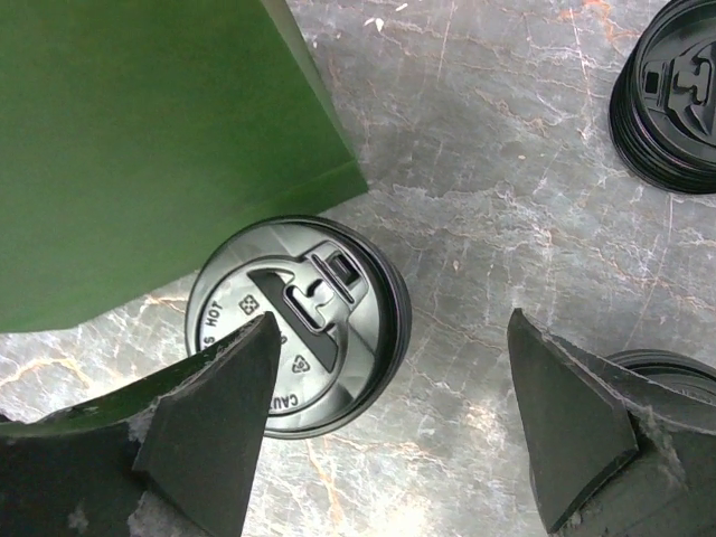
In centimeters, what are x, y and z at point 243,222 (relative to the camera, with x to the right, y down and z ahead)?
(-5.8, -2.4, 25.4)

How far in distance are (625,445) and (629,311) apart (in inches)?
8.59

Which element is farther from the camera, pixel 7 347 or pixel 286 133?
pixel 7 347

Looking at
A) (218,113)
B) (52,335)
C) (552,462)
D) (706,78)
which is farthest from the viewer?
(52,335)

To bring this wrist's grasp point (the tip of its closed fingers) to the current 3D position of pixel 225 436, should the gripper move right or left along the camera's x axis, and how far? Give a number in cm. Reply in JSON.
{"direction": "left", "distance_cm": 3.9}

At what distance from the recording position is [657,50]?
0.228 m

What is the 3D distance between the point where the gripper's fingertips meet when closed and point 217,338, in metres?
0.078

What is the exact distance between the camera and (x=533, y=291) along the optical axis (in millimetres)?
269

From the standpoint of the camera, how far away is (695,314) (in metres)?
0.252

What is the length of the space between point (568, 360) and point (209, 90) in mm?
117

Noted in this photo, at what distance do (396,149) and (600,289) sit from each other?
0.472 feet

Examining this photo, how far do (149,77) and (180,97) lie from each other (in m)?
0.013

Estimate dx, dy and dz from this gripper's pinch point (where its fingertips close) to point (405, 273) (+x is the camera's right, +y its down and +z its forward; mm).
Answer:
(17, -14, 134)

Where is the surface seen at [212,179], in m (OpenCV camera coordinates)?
(-0.056, -0.034, 0.191)

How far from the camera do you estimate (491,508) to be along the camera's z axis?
261mm

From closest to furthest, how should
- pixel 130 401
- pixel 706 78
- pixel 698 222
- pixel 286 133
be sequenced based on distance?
pixel 130 401 < pixel 286 133 < pixel 706 78 < pixel 698 222

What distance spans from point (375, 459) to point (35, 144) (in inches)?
8.74

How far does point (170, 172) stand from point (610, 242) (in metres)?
0.228

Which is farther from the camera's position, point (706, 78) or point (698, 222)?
point (698, 222)

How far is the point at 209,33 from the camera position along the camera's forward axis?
11.6 cm

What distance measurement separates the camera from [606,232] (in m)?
0.265

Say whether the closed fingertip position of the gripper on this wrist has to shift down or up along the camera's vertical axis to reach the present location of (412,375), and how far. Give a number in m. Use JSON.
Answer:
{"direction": "down", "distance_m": 0.044}

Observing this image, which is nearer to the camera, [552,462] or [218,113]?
[552,462]

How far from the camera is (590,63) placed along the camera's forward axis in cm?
27.6

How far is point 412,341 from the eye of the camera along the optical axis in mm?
278

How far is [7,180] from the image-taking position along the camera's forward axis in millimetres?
142

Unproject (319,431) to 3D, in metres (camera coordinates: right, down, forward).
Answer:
(-0.014, 0.061, 0.184)
